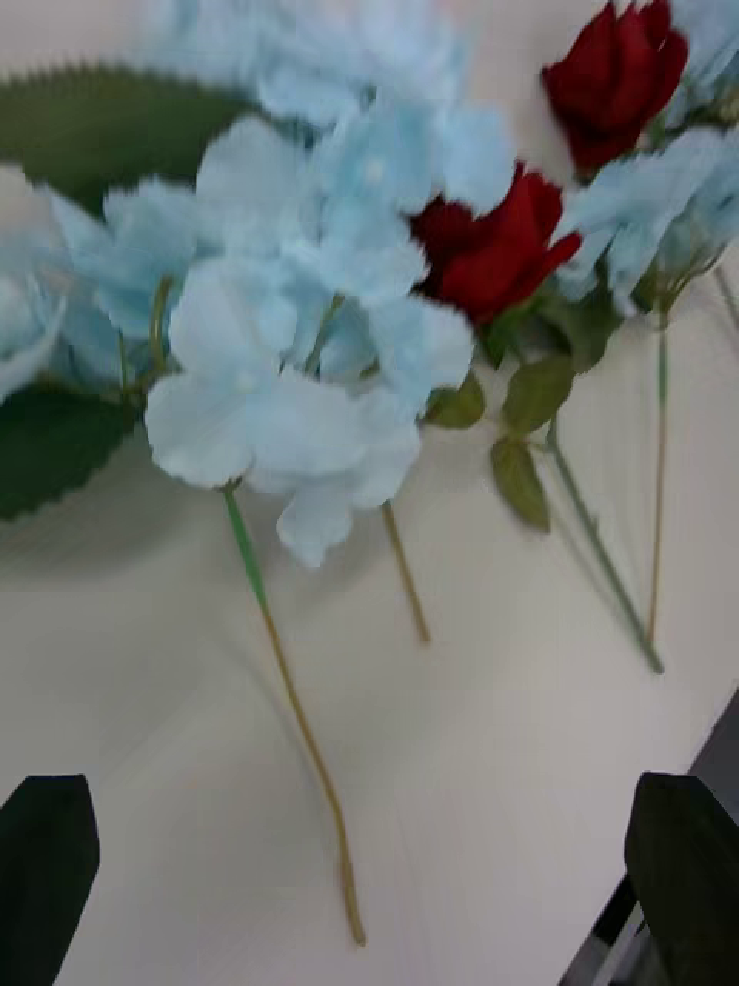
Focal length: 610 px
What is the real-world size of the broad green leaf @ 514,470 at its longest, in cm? 5.3
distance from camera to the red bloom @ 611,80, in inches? 14.4
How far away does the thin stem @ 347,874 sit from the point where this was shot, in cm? 26.4
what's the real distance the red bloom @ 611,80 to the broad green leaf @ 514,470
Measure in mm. 250
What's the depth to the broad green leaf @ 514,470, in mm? 340
